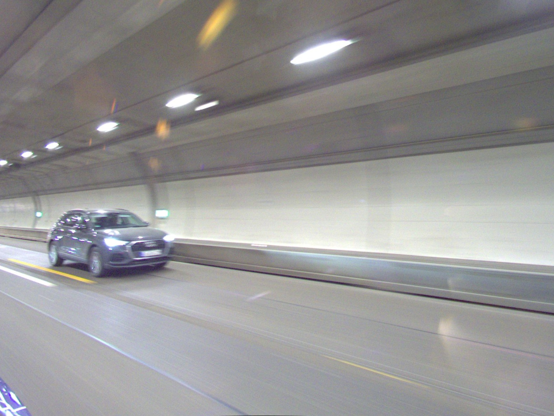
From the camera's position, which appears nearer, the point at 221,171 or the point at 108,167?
the point at 221,171

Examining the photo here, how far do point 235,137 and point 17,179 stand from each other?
28.5 metres

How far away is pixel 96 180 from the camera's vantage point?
75.9 ft

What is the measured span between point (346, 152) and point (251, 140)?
13.2 ft

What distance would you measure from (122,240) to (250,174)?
21.6ft

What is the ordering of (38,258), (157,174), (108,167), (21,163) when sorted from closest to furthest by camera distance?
(38,258)
(157,174)
(108,167)
(21,163)

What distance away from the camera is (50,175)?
88.2 feet

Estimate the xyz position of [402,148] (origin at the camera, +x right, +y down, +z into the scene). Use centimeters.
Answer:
(384, -178, 1068)

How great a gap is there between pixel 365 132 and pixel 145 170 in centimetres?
1305

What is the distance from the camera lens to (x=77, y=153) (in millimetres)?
18955

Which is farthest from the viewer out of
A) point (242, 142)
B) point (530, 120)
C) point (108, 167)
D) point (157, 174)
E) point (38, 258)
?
point (108, 167)

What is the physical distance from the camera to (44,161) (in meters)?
22.0

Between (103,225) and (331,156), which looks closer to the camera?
(103,225)

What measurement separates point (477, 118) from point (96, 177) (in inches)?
871

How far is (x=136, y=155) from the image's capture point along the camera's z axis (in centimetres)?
1877

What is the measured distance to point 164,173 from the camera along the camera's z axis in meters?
18.3

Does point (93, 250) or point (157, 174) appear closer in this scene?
point (93, 250)

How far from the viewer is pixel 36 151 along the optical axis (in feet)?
64.8

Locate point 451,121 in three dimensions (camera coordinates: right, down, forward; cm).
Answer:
(477, -231, 961)

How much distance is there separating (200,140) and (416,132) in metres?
9.06

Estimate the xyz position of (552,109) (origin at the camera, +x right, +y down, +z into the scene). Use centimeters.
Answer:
(647, -225, 835)

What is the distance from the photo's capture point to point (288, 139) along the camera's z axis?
12.9m

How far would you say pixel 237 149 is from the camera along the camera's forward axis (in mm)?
14510
